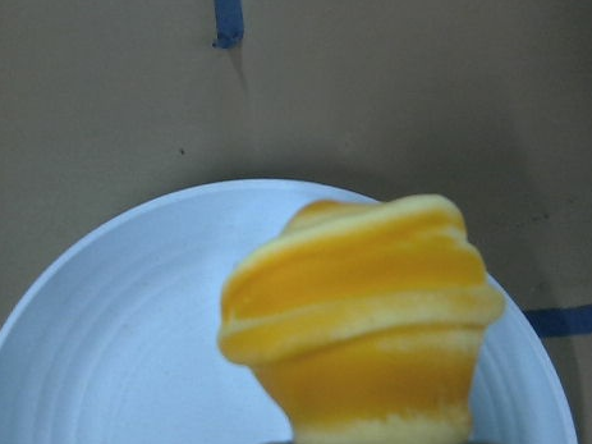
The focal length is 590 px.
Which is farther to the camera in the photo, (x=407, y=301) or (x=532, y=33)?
(x=532, y=33)

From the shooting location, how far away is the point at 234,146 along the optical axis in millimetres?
219

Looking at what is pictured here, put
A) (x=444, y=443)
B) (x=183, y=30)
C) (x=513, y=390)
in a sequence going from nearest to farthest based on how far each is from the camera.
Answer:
(x=444, y=443) → (x=513, y=390) → (x=183, y=30)

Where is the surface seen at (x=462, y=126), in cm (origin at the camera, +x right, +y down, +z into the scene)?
(6.0, -3.4, 21.2)

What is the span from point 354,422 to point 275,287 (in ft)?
0.10

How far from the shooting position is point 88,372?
0.22 meters

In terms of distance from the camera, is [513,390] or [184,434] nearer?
[513,390]

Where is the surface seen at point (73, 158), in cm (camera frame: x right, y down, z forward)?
(-8.4, -2.4, 22.5)

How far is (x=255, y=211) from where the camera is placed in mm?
199

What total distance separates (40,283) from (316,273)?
0.399ft

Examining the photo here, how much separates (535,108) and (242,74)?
0.11m

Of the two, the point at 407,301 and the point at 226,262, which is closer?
the point at 407,301

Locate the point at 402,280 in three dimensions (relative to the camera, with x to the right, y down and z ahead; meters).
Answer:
(0.020, 0.011, 0.113)

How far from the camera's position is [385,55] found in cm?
21.3

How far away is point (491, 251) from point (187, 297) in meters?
0.11

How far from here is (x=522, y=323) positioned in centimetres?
19.2

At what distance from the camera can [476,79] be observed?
21.1cm

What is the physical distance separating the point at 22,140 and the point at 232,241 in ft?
0.30

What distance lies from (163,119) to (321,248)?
0.12 meters

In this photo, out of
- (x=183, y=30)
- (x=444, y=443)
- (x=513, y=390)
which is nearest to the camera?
(x=444, y=443)

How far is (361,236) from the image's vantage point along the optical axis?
0.12 metres

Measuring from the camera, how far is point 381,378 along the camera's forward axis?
4.28 inches

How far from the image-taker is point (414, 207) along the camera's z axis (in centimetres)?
12.0
